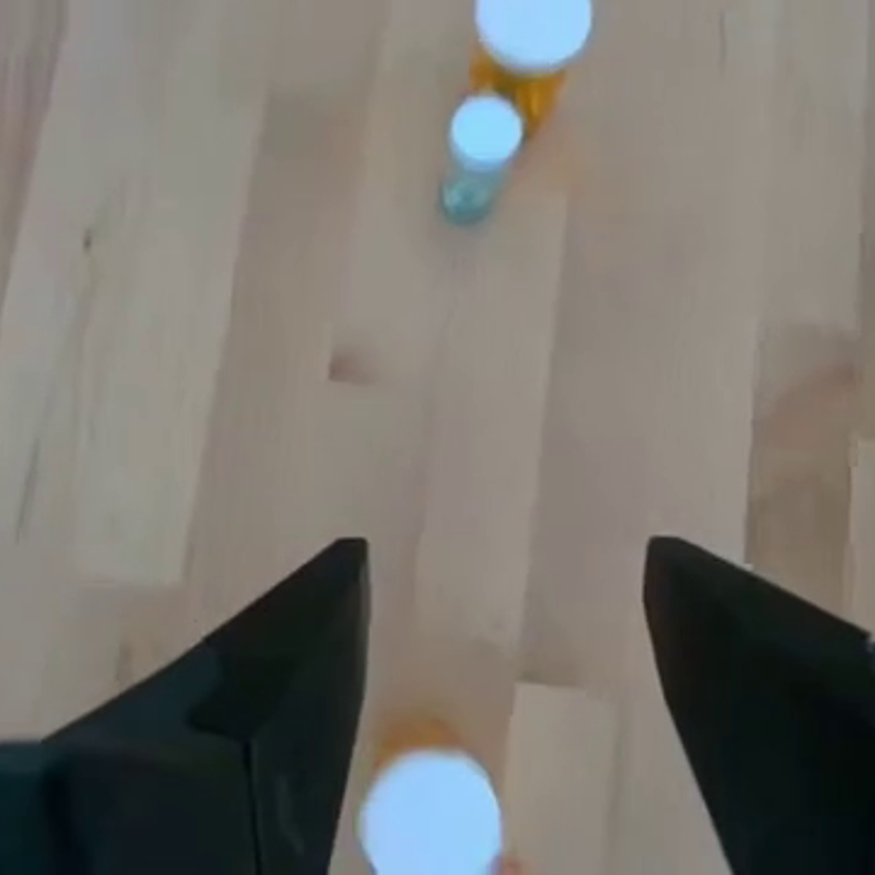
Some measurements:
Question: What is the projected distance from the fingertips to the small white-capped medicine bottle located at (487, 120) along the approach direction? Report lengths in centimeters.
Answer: 22.1

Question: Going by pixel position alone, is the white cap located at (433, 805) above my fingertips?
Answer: No.

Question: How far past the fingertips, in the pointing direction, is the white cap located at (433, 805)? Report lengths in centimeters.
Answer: 9.8

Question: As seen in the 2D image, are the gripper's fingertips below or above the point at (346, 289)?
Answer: Below.

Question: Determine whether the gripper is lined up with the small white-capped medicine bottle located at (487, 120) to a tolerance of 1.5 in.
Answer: No.

